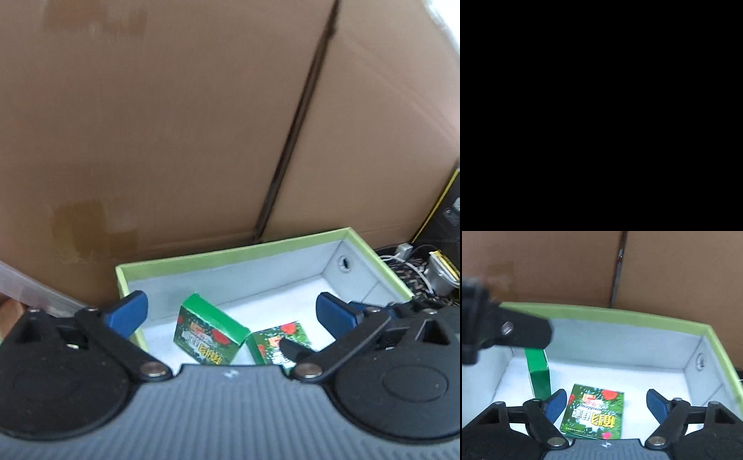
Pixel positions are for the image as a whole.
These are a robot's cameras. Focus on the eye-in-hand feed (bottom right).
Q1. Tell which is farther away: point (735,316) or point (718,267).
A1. Point (735,316)

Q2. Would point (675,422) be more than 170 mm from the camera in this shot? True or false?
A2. False

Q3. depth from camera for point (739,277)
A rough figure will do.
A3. 160 mm

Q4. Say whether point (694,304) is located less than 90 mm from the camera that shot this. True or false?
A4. False

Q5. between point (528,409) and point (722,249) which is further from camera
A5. Point (722,249)

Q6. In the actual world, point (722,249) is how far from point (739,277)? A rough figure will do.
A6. 50 mm

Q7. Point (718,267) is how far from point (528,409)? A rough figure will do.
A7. 247 mm

